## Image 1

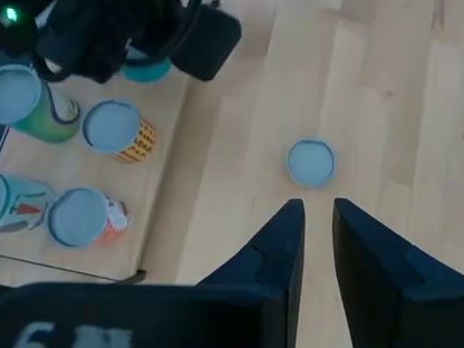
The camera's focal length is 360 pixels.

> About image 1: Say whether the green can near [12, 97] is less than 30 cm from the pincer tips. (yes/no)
No
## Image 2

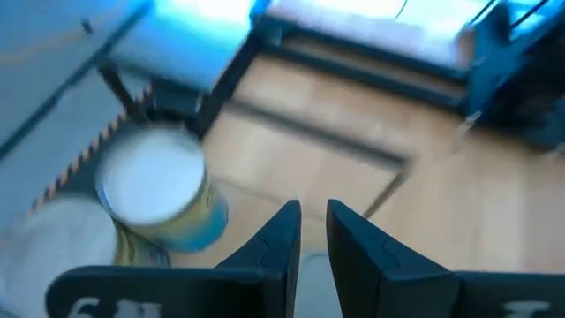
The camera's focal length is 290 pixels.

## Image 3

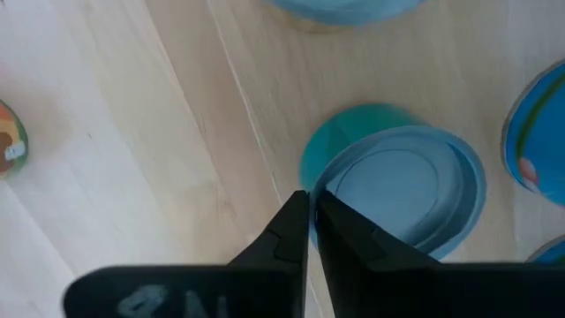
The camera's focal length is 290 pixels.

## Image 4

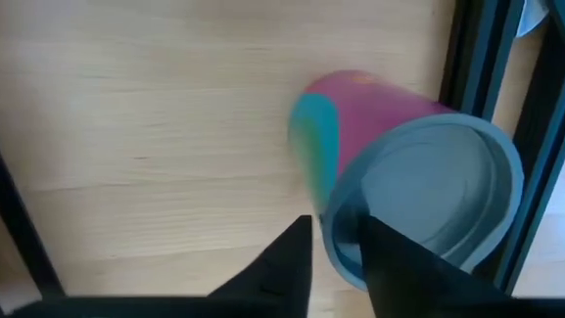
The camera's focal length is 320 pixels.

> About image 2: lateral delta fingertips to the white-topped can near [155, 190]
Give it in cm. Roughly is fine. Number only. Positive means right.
-9
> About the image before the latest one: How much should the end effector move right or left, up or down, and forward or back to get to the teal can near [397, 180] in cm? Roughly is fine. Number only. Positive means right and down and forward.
(4, -1, 1)
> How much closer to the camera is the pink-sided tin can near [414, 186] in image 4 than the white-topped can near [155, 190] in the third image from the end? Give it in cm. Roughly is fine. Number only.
6
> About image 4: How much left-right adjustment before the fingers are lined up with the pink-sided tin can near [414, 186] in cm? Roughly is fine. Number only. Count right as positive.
3
